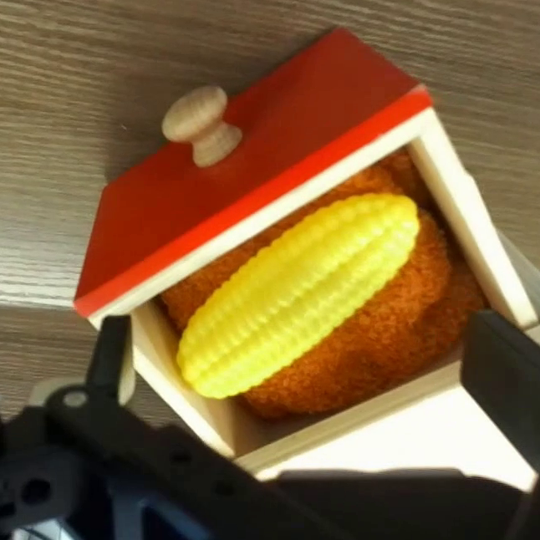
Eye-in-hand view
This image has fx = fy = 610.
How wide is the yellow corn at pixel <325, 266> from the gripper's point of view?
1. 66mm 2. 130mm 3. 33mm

3

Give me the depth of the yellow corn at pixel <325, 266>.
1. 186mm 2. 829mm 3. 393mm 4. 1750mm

1

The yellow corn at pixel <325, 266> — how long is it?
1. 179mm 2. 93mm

2

